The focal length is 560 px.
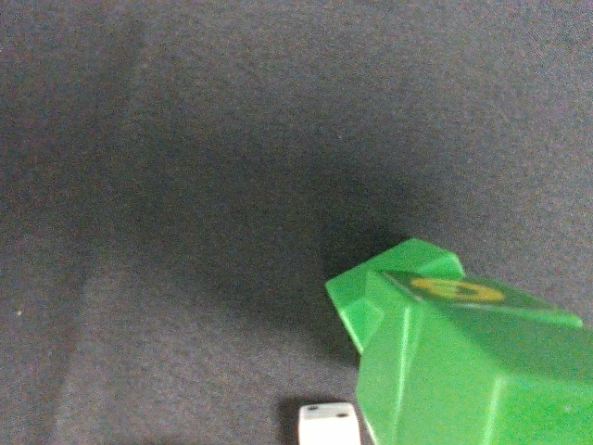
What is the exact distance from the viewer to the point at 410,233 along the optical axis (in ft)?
0.565

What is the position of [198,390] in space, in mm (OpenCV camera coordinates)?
(-30, 51, 174)

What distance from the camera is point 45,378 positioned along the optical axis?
175 mm

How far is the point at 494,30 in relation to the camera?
0.561ft

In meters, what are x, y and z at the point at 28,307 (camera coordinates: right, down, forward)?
(-0.083, 0.026, 0.175)

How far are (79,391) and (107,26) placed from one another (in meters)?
0.112

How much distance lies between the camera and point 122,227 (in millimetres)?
174

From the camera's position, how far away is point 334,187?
173 mm

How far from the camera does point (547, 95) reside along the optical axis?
171 millimetres

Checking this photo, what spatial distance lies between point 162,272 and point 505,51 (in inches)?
4.87

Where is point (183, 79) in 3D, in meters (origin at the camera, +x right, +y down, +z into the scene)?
(-0.035, -0.044, 0.173)

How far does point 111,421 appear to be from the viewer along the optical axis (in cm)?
17.5

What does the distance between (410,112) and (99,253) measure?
0.344 feet

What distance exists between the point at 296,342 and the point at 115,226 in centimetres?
6.6

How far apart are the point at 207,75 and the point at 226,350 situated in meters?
0.085

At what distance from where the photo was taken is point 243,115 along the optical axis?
0.568 feet

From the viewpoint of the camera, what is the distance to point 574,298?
0.172 meters
